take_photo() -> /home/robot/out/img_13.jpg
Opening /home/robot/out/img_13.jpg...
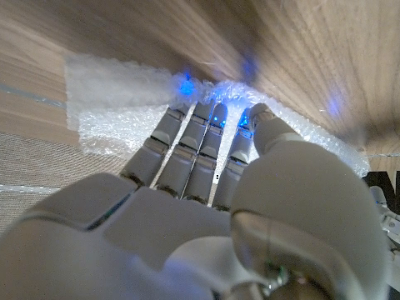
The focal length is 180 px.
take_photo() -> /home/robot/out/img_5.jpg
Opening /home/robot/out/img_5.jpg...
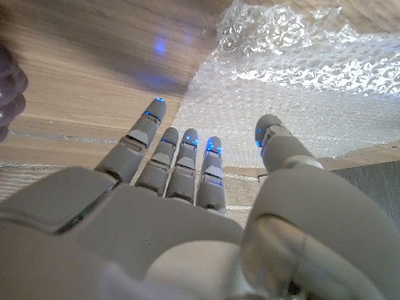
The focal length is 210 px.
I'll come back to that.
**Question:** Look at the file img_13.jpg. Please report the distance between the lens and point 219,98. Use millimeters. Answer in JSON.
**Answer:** {"result_mm": 137}

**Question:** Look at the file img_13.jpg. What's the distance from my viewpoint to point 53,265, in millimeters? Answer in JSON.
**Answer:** {"result_mm": 48}

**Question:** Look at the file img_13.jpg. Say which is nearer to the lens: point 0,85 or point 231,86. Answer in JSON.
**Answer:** {"result": "point 231,86"}

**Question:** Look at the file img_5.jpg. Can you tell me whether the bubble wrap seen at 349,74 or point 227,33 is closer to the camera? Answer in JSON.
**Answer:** {"result": "point 227,33"}

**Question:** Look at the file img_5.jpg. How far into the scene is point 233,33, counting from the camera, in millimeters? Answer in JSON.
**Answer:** {"result_mm": 139}

